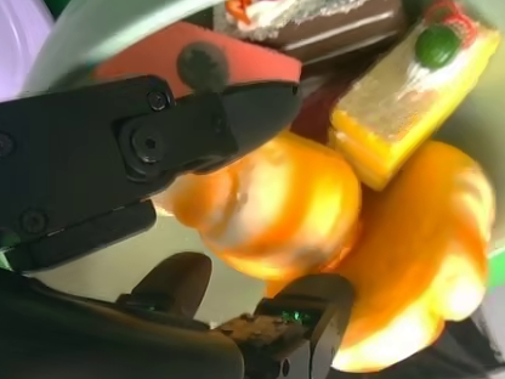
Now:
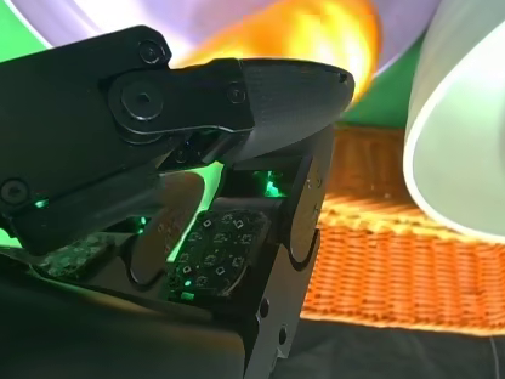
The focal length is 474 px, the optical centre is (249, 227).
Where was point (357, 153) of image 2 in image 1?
hidden
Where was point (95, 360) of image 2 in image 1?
on the gripper
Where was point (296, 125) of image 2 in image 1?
moved
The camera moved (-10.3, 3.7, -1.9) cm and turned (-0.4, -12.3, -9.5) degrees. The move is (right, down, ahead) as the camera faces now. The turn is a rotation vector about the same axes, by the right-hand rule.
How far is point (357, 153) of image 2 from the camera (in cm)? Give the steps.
In image 1: hidden, so can't triangulate
Estimated depth ≈ 29.7 cm
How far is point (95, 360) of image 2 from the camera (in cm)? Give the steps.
In image 1: it moves with the camera, so can't triangulate
Estimated depth ≈ 6.1 cm
